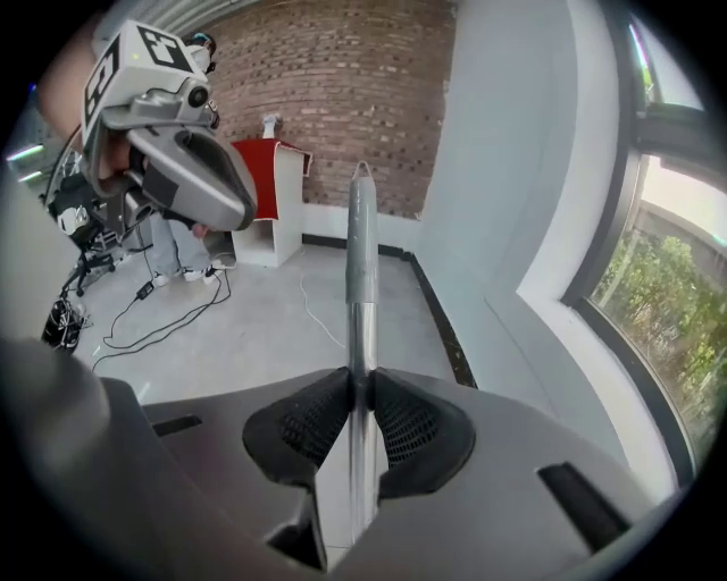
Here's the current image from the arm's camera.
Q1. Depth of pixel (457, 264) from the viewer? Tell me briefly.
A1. About 69.5 cm.

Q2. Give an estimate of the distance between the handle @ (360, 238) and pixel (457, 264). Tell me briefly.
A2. 71.8 cm

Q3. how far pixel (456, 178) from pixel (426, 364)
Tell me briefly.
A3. Roughly 92.8 cm in a straight line.

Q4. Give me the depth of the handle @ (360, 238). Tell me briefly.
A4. Somewhere near 11.6 cm.

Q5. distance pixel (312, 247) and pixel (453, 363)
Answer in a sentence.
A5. It's about 128.1 cm.

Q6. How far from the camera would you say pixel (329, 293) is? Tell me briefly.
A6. Estimated at 90.0 cm.

